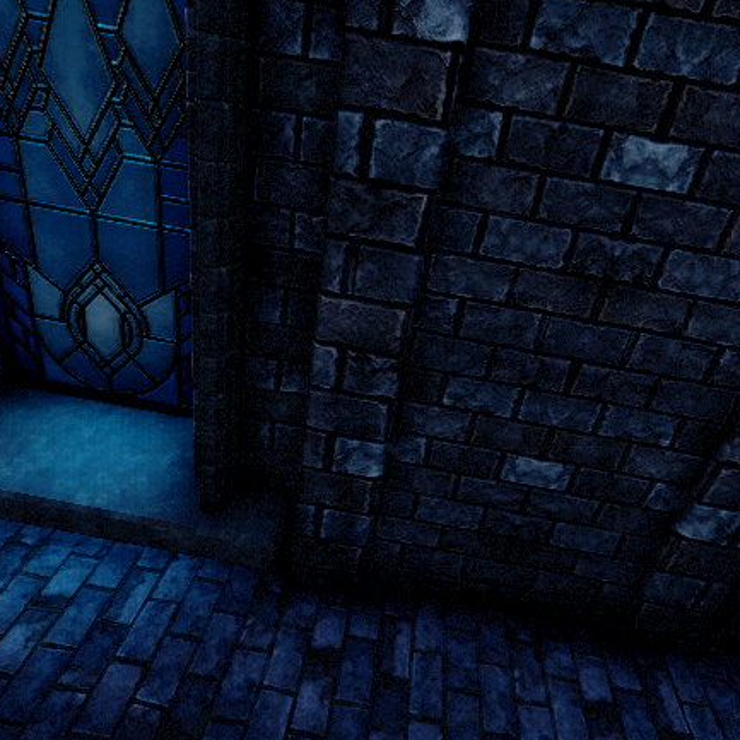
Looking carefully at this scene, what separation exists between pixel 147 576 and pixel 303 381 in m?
1.56

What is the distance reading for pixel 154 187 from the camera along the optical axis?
2.81 metres

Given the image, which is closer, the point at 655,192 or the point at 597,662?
the point at 655,192

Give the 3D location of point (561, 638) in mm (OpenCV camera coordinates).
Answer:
(1147, 1609, 3153)

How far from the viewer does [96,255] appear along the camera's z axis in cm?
301

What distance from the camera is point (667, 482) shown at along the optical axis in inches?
107

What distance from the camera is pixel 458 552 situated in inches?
122

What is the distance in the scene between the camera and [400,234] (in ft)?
7.50

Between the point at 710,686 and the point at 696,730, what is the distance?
349 mm

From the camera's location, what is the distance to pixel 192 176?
2301mm

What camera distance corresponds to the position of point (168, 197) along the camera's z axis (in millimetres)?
2822

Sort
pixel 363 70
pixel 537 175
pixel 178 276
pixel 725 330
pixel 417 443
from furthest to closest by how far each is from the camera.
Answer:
pixel 178 276 > pixel 417 443 > pixel 725 330 > pixel 537 175 > pixel 363 70

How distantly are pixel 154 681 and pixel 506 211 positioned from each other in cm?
273

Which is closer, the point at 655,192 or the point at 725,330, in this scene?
the point at 655,192

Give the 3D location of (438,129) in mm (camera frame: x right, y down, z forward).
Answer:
(261, -898, 2097)

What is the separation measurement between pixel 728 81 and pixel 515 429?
161 centimetres

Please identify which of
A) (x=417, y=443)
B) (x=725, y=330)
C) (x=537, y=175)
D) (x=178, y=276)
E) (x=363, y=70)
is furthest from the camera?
(x=178, y=276)

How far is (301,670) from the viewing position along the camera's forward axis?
2766mm

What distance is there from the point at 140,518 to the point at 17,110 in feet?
6.76

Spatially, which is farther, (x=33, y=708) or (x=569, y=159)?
(x=33, y=708)

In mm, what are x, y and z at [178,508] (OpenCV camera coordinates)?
(-988, 727, 2833)

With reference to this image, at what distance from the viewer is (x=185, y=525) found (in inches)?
108

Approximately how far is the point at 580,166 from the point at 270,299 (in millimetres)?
1419
